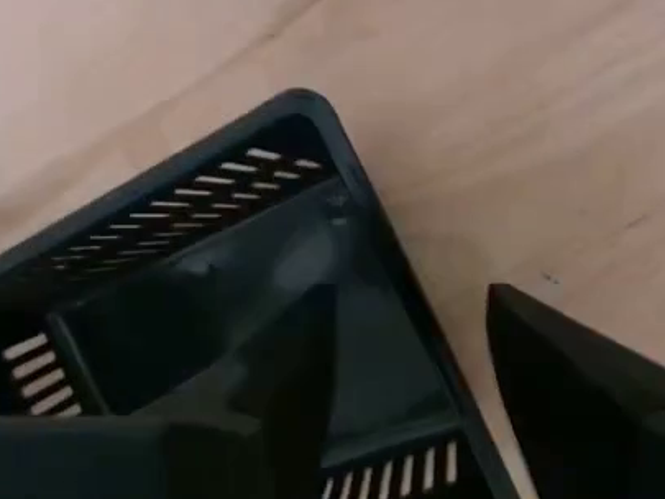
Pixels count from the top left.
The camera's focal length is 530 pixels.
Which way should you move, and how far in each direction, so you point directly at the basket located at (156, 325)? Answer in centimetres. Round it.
left 8 centimeters, down 4 centimeters
